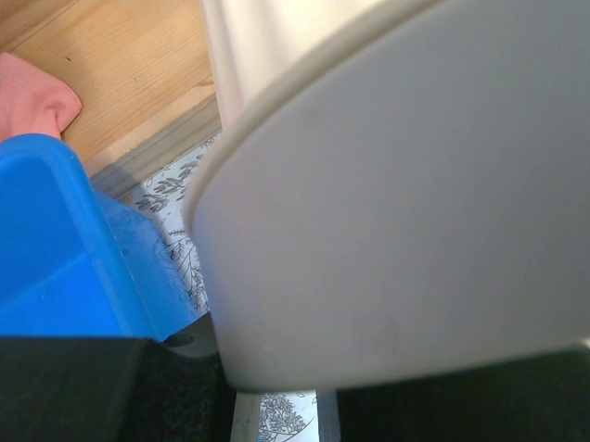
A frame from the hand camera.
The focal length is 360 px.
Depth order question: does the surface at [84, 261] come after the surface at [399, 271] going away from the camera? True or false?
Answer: true
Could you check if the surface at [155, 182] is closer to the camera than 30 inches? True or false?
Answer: true
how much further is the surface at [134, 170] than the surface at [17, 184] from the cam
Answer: 3.1 inches
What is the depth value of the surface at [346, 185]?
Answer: 1.9 inches
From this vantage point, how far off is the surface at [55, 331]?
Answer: 13.3 inches
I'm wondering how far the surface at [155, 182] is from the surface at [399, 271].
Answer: 13.1 inches
